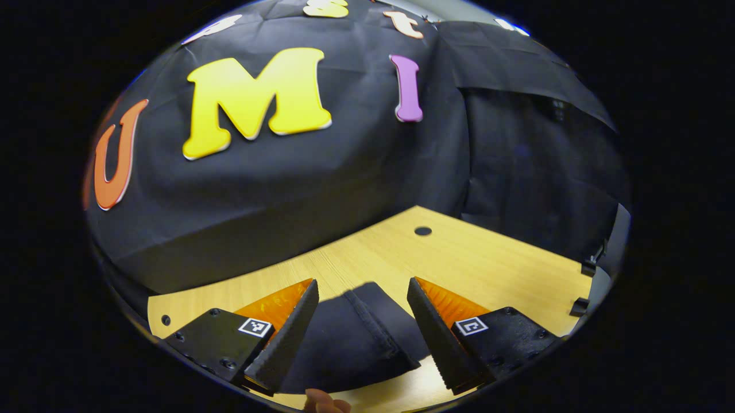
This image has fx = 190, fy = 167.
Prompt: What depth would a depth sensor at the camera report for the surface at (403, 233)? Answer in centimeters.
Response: That's 54.4 cm.

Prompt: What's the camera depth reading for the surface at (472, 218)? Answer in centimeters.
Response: 90.9 cm, roughly.

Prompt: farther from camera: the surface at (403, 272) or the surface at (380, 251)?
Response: That would be the surface at (380, 251).

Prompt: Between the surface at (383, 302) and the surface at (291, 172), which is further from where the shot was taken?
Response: The surface at (291, 172), it's more distant.

